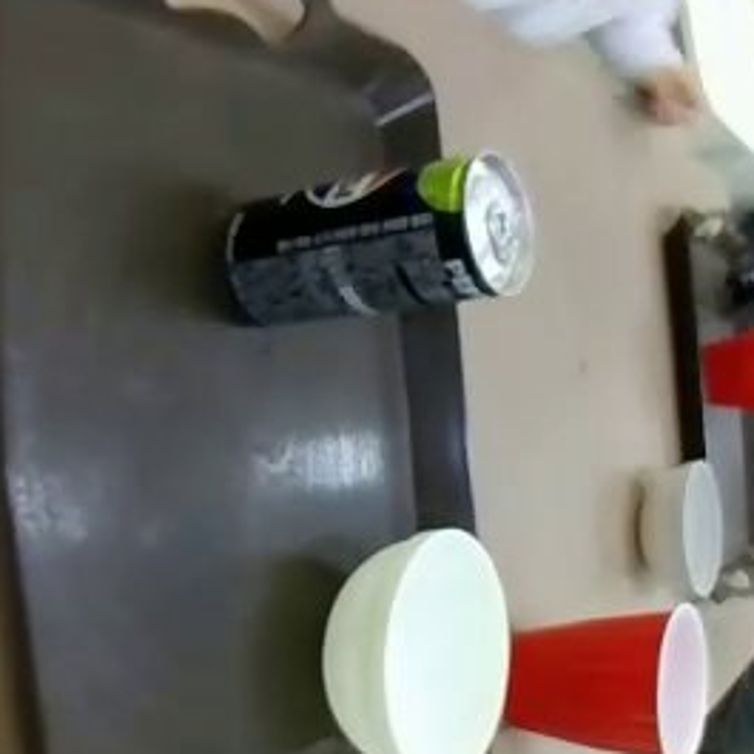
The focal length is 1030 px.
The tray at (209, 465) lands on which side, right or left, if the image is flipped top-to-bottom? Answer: Left
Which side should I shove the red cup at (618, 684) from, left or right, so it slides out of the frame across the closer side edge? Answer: Left
